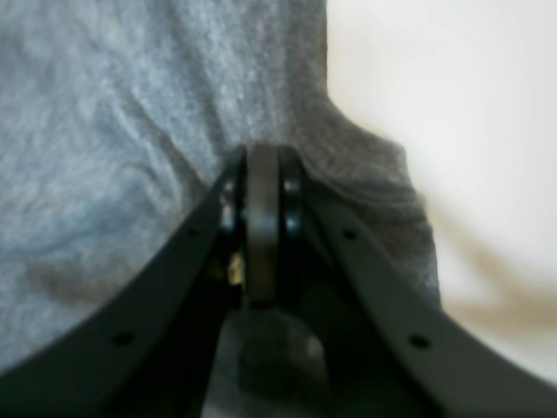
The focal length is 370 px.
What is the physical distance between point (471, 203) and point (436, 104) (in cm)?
3.0

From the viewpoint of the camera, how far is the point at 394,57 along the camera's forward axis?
0.347 feet

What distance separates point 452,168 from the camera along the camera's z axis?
0.109 m

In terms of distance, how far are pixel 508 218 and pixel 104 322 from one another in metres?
0.109

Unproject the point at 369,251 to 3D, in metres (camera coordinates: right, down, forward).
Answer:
(0.019, 0.009, 0.079)

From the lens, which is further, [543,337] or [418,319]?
[543,337]

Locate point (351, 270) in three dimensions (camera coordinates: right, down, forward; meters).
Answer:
(0.014, 0.012, 0.073)

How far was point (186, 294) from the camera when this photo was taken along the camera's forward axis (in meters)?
0.067

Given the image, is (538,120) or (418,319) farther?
(538,120)

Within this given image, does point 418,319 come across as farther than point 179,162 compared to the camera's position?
No

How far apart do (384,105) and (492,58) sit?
1.20 inches

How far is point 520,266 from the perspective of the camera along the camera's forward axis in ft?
0.372

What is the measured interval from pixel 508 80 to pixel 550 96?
0.040ft

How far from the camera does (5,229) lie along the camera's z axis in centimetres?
12.5

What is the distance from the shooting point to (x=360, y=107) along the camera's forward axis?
105 millimetres

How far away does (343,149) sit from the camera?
0.106 metres

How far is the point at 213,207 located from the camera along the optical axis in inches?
3.63

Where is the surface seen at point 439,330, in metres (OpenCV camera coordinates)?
(0.026, 0.020, 0.061)

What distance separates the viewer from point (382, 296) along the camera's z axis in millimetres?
67

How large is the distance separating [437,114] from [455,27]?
0.023m
